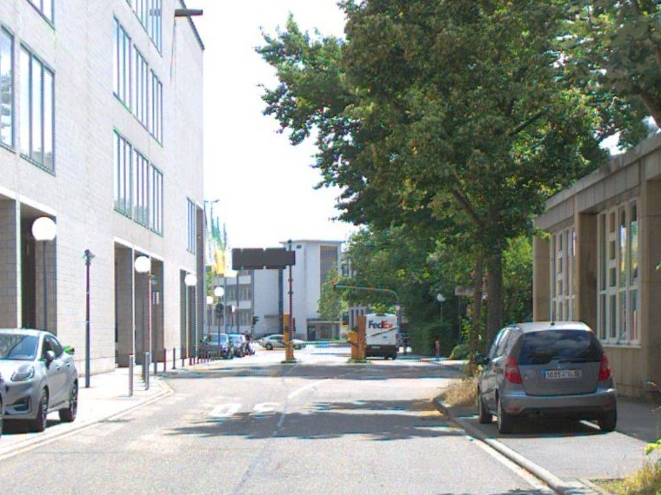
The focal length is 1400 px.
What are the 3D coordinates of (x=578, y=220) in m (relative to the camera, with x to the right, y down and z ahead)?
(6.26, -0.65, 35.43)

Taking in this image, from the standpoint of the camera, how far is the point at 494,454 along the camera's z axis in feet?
57.4

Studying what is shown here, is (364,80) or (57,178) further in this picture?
(57,178)

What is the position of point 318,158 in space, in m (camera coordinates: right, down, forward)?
(-0.55, -3.94, 65.65)

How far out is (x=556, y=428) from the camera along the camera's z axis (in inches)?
839

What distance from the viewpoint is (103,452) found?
1845cm

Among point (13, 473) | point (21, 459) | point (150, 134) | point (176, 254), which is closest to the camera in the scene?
point (13, 473)

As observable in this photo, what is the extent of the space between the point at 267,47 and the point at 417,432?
124 feet

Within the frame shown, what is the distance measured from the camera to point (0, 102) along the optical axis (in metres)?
35.8

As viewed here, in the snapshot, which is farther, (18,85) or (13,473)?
(18,85)

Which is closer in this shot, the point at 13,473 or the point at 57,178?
the point at 13,473

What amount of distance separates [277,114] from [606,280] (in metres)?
27.9

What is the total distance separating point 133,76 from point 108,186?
8.58 metres

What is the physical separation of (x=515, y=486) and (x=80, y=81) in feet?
118

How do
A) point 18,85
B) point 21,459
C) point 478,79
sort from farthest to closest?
point 18,85 > point 478,79 > point 21,459

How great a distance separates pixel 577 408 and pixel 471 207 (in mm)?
7922

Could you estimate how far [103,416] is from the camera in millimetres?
26665

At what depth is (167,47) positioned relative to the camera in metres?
72.4

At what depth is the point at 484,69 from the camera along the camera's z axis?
1007 inches

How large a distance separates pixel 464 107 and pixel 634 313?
8.39 meters

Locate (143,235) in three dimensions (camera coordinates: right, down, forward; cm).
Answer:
(-829, -47, 6237)

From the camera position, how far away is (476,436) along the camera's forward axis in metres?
20.9

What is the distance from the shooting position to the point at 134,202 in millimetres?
59685
